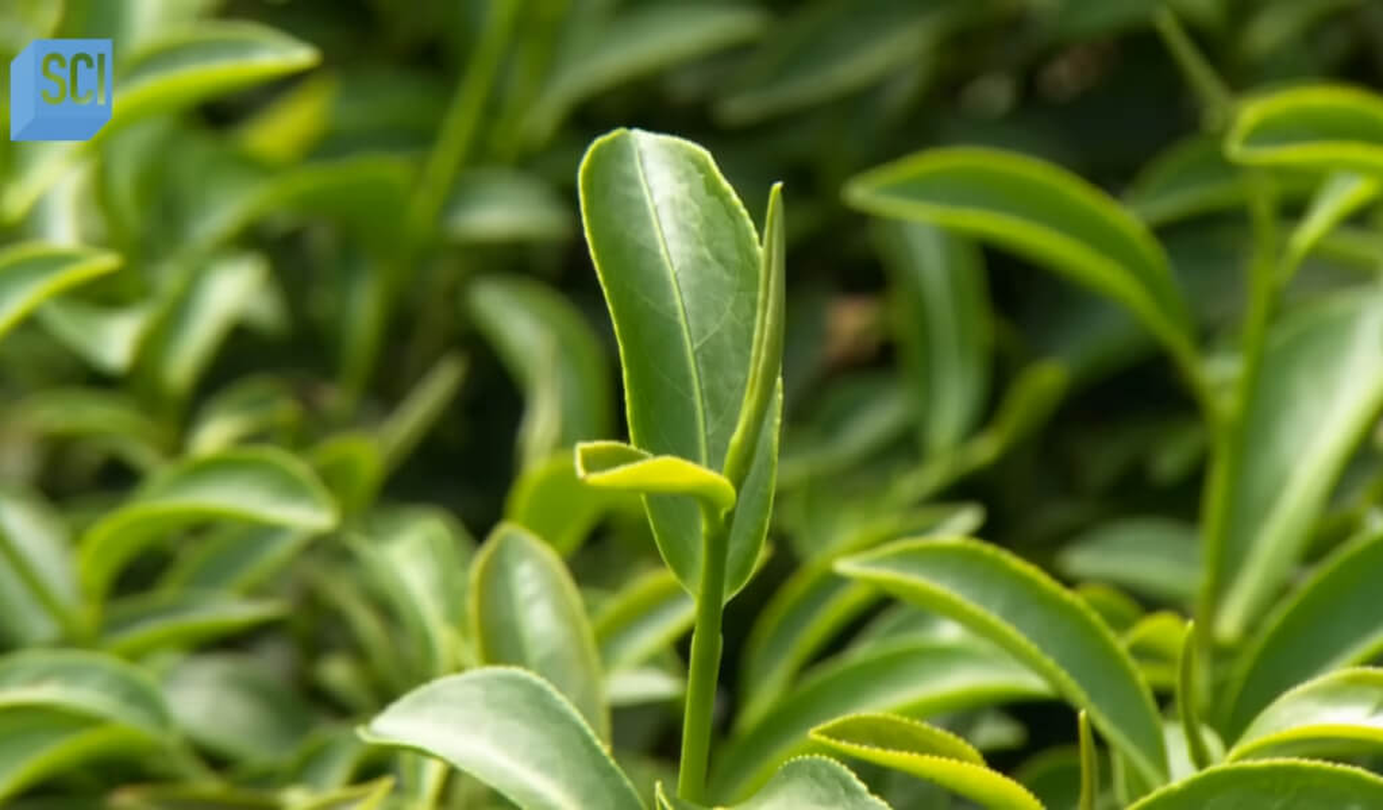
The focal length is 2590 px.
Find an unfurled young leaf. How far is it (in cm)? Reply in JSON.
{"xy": [684, 330], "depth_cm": 29.0}
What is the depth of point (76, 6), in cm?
43.2
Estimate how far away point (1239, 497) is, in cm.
38.3
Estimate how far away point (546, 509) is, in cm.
38.4
